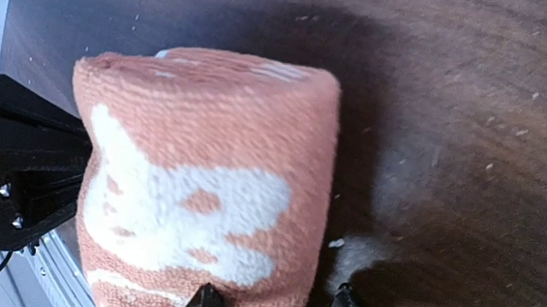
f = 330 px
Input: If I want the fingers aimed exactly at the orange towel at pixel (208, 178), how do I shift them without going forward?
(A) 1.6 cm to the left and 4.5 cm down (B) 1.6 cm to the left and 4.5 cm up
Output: B
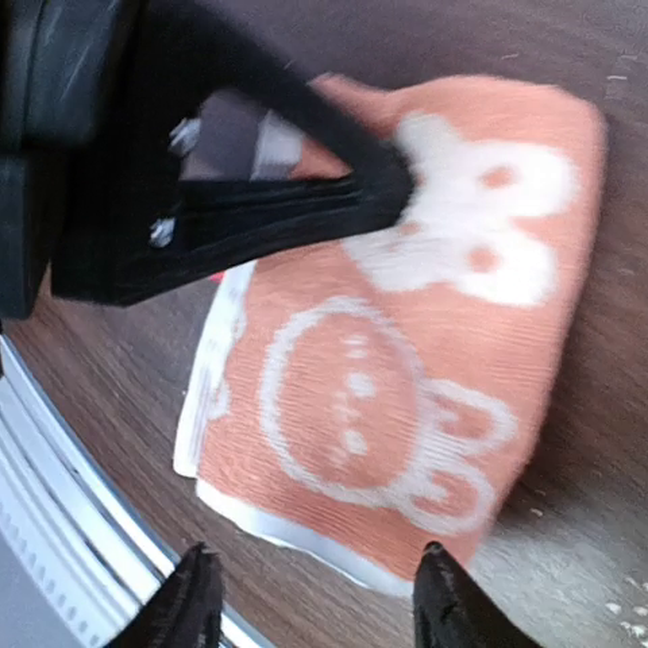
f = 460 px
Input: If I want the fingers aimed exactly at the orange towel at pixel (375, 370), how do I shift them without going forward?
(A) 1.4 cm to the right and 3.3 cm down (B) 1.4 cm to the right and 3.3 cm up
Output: B
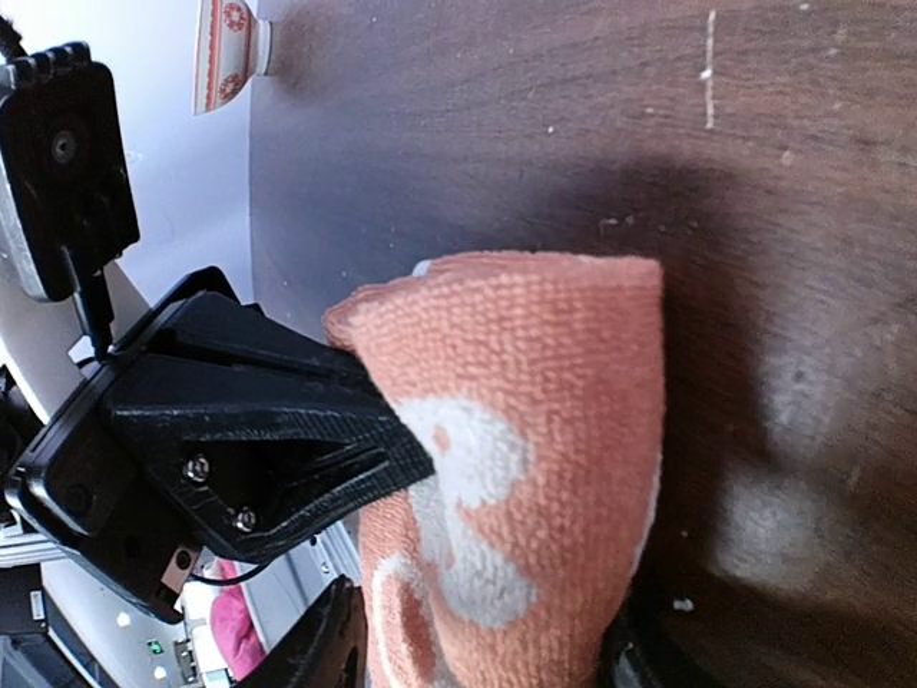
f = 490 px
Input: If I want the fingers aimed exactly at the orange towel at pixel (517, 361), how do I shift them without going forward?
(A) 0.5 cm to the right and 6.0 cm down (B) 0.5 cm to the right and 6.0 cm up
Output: B
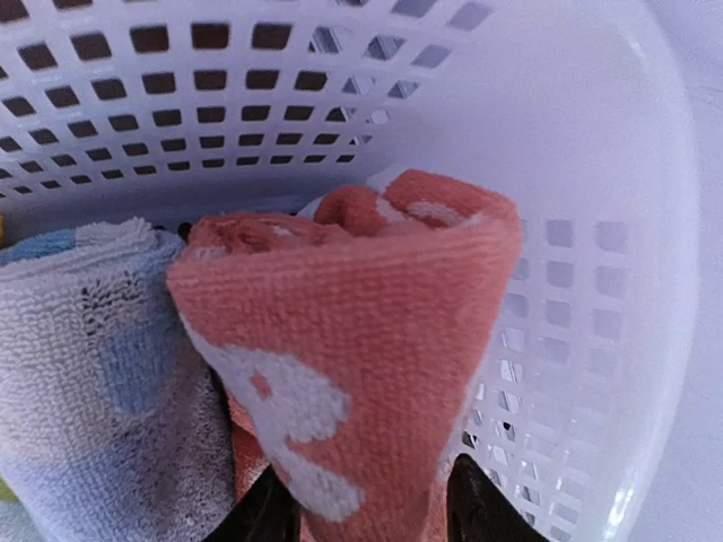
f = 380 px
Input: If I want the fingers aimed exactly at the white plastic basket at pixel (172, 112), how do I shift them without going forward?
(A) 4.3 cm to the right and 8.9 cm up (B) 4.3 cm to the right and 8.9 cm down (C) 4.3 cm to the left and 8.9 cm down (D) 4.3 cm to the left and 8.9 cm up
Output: D
